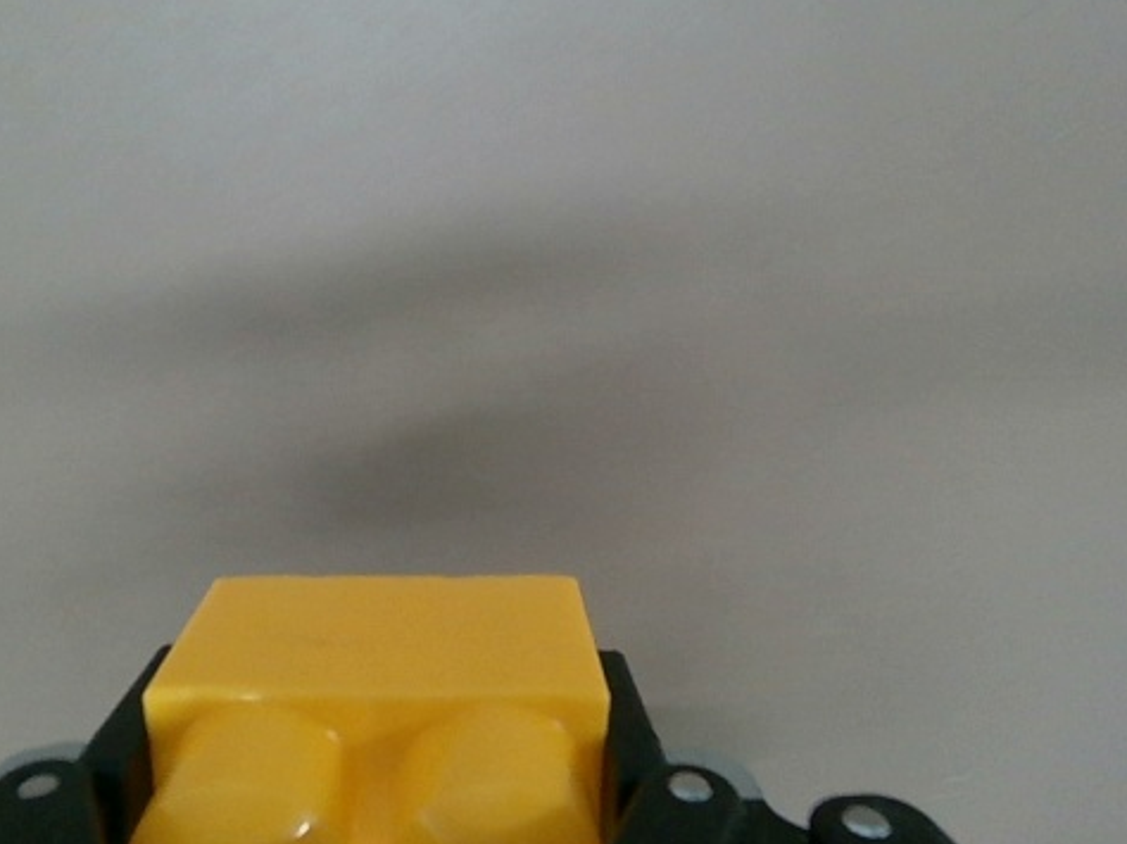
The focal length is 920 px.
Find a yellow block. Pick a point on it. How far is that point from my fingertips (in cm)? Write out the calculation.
Where the fingertips would meet: pixel (391, 689), depth ~ 16.4 cm
Yellow block: pixel (364, 733), depth ~ 12.7 cm
Forward = object depth - fingertip depth = 12.7 - 16.4 = -3.7 cm
Right of the fingertips ~ -0.1 cm
Down from the fingertips ~ -0.8 cm
Total distance = sqrt(forward**2 + right**2 + down**2) = sqrt((-3.7)**2 + (-0.1)**2 + (-0.8)**2) = 3.8 cm
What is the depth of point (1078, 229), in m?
0.341
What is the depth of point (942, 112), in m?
0.326
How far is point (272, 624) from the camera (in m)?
0.148
